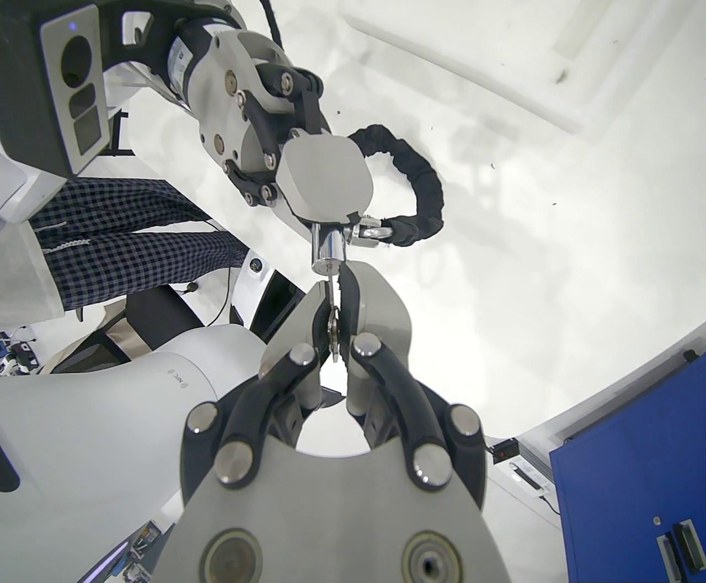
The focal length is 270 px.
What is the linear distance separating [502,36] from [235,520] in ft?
1.30

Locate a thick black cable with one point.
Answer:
(418, 182)

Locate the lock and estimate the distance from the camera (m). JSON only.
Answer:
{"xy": [328, 252], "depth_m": 0.136}

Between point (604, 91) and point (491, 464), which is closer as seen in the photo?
point (604, 91)

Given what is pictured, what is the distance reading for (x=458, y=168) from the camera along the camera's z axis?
1.098ft

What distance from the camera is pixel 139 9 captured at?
12.5 cm

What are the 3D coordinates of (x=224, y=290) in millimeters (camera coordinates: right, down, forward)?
(-719, 65, 1554)

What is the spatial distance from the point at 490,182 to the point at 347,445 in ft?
6.02

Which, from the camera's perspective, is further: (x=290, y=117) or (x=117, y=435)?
(x=117, y=435)

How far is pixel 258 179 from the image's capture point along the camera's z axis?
160 millimetres

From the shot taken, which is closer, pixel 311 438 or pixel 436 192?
pixel 436 192

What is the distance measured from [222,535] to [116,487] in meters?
0.32

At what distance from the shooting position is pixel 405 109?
33.5 cm

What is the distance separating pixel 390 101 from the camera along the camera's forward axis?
0.34 metres

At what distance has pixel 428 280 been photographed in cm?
40.3

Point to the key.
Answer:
[333,324]

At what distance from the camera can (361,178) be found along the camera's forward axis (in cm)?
14.6

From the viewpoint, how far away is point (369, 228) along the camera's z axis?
14.8 cm

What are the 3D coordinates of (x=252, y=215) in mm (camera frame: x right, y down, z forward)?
(-175, -121, 496)

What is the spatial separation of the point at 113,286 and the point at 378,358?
34.96 inches
